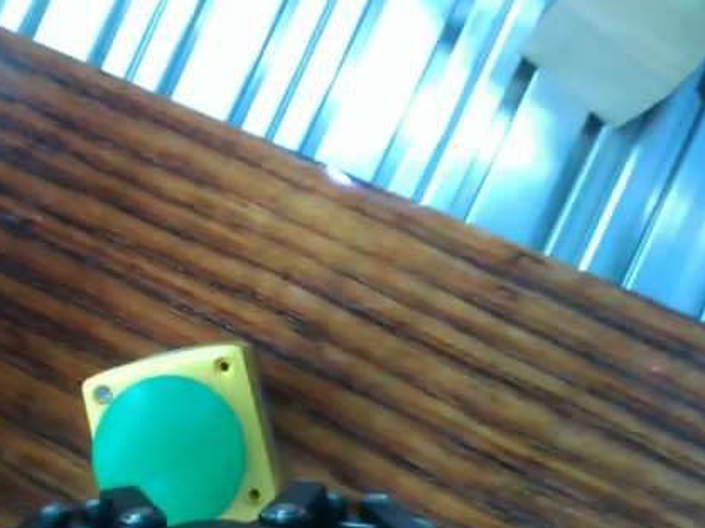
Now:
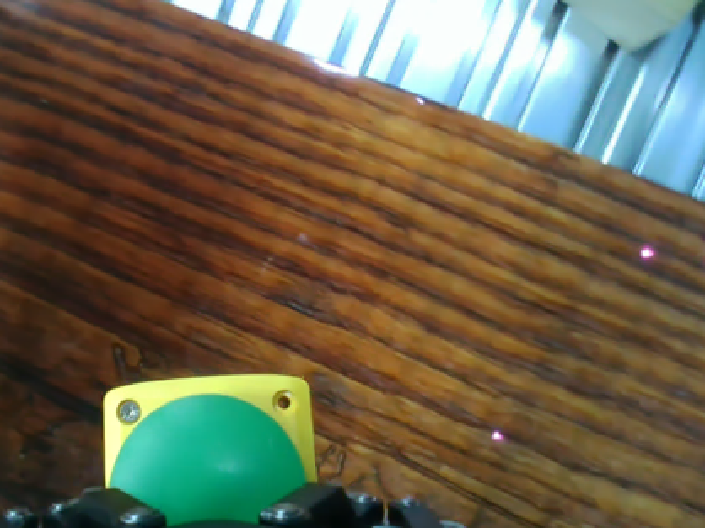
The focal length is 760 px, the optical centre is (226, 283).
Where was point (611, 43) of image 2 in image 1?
[592, 117]
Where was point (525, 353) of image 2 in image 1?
[474, 522]
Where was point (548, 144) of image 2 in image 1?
[507, 242]
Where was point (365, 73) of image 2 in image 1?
[271, 138]
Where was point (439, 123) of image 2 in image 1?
[363, 207]
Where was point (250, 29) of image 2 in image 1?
[129, 77]
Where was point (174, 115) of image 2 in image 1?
[26, 177]
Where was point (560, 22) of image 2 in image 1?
[526, 89]
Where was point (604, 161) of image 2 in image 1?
[582, 268]
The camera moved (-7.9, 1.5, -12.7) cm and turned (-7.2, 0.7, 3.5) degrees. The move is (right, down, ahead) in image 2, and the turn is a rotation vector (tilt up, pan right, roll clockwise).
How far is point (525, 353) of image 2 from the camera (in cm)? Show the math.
Same point in image 1: (474, 522)
Lens distortion: small
Corrected for the turn = (474, 522) rotated by (7.2, -0.7, -3.5) degrees = (467, 405)
Shift in x = 467 - 525 = -58 px
Pixels from centre = 467 - 226 = 241 px
Depth = (focal length * move right - pixels from centre * move ahead) / shift = (760 * (-7.9) - 241 * (-12.7)) / (-58) = (-6004 - (-3060.7)) / (-58) = -2943.3 / (-58) = 50.7 cm
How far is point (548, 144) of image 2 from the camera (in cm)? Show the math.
Same point in image 1: (507, 242)
Lens distortion: small
Corrected for the turn = (507, 242) rotated by (7.2, -0.7, -3.5) degrees = (495, 128)
Shift in x = 495 - 548 = -53 px
Pixels from centre = 495 - 226 = 269 px
Depth = (focal length * move right - pixels from centre * move ahead) / shift = (760 * (-7.9) - 269 * (-12.7)) / (-53) = (-6004 - (-3416.3)) / (-53) = -2587.7 / (-53) = 48.8 cm
